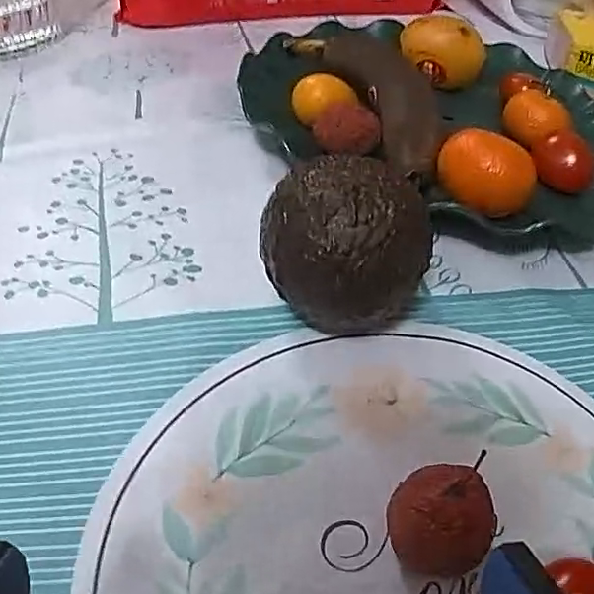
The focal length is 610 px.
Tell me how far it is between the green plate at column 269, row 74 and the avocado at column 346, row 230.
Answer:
0.186 m
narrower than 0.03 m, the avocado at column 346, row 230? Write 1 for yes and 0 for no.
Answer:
0
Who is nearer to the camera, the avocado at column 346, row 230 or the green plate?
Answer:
The avocado
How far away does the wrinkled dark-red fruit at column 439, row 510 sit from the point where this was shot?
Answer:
0.153 m
